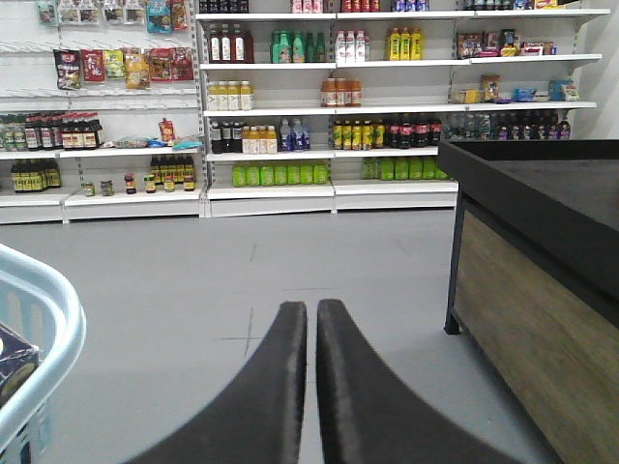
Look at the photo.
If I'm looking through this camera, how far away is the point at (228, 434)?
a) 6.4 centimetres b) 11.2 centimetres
a
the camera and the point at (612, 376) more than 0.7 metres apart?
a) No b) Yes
b
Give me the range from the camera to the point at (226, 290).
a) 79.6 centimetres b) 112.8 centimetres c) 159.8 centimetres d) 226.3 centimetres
d
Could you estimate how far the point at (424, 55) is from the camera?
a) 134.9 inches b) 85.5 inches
a
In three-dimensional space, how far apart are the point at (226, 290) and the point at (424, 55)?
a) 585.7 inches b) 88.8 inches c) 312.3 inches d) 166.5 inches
b
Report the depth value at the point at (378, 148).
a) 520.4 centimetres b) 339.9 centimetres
b
